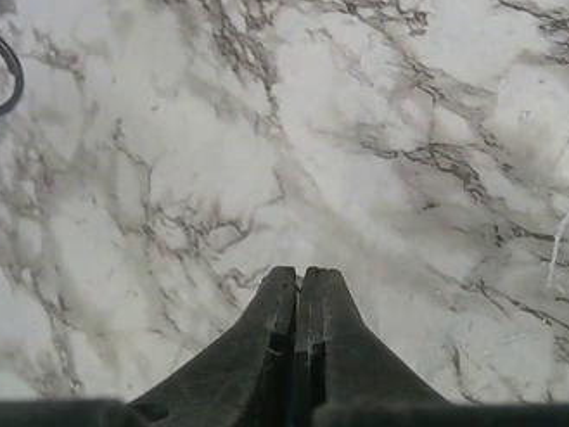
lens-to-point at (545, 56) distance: 258 mm
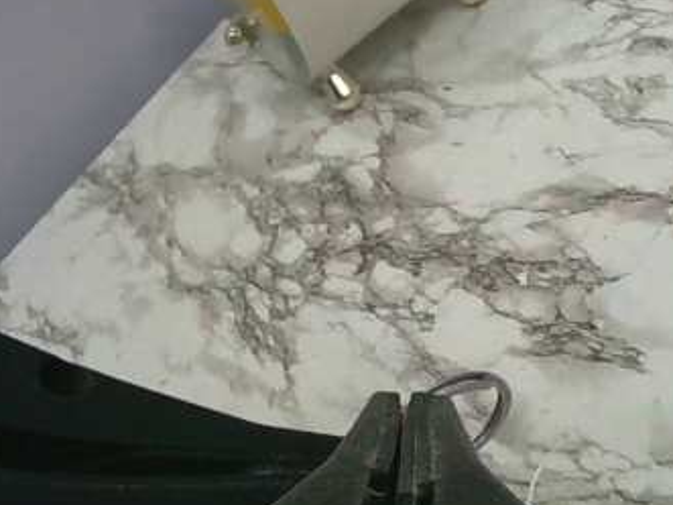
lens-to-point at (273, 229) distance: 562 mm
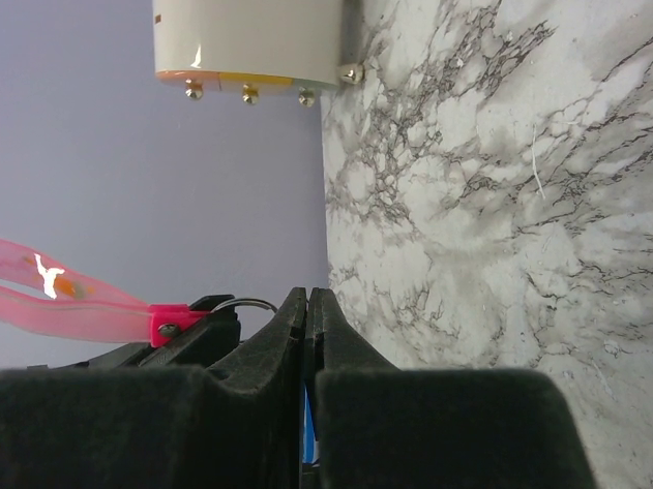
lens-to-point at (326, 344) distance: 91 mm
